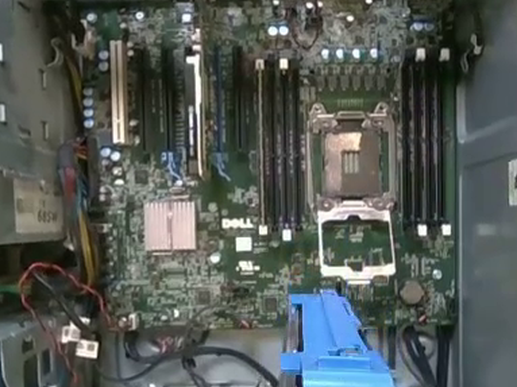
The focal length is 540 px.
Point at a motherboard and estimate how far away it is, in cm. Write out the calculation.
Location: (270, 132)
Opposite edges: (98, 161), (454, 150)
Apparent span = sqrt((454 - 98)^2 + (161 - 150)^2) = 356 px
Real span ≈ 30.8 cm
Depth = focal length * real span / apparent span = 540 * 30.8 / 356 = 46.7 cm
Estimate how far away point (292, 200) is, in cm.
46.5
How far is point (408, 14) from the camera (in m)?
0.46
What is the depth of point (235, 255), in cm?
46.9
